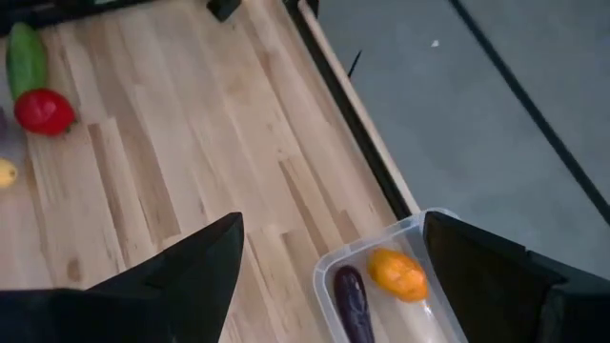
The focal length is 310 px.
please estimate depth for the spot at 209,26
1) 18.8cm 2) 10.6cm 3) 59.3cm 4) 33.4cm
3)
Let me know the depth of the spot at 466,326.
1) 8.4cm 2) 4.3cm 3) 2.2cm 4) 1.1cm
1)
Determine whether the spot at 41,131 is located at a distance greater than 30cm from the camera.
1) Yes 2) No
1)
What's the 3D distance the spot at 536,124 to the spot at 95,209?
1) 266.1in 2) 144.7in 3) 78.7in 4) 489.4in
3)
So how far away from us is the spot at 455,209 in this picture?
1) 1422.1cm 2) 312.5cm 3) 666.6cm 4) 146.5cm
4)
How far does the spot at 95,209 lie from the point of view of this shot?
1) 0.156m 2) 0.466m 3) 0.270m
2)
